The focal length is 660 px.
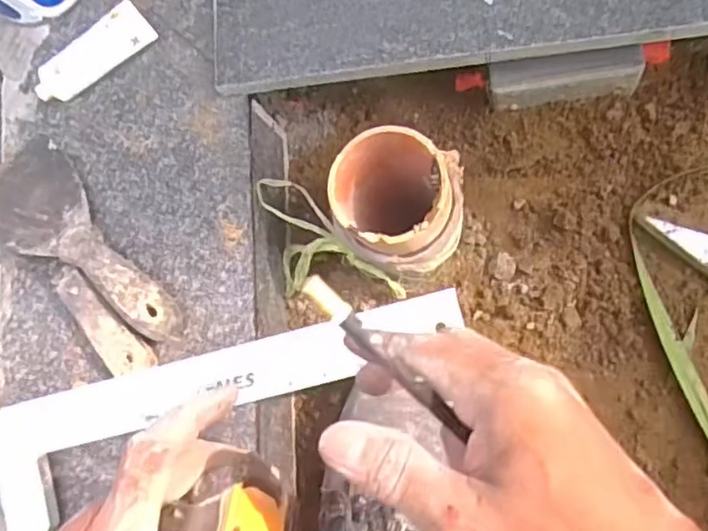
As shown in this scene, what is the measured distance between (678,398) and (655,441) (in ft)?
0.12

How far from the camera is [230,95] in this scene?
51.0 cm

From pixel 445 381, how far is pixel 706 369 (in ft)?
1.18

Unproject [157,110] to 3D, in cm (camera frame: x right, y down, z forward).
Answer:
(-15.5, -12.3, 52.9)

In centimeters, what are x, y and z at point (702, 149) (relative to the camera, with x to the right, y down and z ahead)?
(28.4, -9.5, 52.1)

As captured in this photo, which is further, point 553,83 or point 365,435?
point 553,83

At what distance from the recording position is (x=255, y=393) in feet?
1.52

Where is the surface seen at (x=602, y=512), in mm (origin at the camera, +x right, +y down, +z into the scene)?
(77, 76, 200)

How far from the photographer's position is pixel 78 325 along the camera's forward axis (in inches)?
20.11

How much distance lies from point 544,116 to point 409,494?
41.1 centimetres

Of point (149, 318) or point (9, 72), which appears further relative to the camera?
point (9, 72)

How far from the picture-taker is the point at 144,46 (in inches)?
21.11

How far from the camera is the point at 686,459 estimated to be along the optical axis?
0.49 m

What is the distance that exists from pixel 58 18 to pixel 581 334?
1.648ft

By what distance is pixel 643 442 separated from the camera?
50.1 centimetres

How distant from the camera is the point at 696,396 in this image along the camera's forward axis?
19.44 inches

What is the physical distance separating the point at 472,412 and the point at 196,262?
0.32m

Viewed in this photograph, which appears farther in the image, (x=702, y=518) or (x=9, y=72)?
(x=9, y=72)

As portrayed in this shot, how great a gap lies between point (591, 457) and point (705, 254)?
0.36m

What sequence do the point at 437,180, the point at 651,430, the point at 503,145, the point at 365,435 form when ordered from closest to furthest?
the point at 365,435 < the point at 437,180 < the point at 651,430 < the point at 503,145

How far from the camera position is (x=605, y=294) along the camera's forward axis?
514 mm

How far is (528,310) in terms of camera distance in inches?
20.76

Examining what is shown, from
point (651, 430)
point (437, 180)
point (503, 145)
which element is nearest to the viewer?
point (437, 180)
